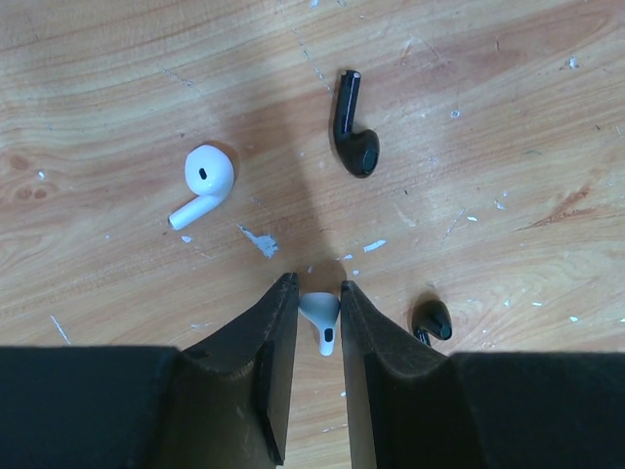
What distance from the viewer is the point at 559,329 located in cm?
17.0

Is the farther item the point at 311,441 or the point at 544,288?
the point at 311,441

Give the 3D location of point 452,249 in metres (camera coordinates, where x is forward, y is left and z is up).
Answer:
(0.149, -0.052, -0.005)

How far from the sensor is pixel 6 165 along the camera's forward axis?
125mm

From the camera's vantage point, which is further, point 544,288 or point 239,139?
point 544,288

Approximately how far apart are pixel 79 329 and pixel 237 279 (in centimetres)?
7.0

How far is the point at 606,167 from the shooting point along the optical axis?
0.453 feet

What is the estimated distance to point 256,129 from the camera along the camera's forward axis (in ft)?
0.410

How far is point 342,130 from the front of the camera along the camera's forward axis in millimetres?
121

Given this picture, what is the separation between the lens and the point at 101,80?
11.6cm

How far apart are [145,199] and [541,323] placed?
0.172 meters

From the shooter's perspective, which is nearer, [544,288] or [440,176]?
[440,176]

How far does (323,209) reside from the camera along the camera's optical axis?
139 millimetres

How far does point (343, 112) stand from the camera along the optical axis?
0.120 meters

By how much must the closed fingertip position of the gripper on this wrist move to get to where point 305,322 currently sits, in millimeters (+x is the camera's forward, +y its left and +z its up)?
(11, 5, -17)

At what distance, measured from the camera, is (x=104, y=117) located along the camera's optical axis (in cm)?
12.0

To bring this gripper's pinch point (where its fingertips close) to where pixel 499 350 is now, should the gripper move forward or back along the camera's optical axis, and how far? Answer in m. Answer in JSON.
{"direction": "forward", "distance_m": 0.029}

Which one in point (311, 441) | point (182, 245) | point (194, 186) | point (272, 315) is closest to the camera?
point (272, 315)

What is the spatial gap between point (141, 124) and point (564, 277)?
0.173 m

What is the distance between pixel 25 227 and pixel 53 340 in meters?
0.052

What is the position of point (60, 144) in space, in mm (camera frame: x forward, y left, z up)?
(123, 84, 31)

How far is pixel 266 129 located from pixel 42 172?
7.7cm

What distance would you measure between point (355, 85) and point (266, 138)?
0.033 metres

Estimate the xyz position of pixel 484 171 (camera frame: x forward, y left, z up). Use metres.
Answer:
(0.136, -0.060, 0.024)

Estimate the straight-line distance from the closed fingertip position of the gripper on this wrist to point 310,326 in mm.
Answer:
23

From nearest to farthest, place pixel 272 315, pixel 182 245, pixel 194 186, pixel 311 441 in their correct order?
pixel 272 315, pixel 194 186, pixel 182 245, pixel 311 441

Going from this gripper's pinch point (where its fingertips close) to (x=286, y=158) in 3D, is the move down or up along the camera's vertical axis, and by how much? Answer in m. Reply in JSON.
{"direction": "up", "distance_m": 0.045}
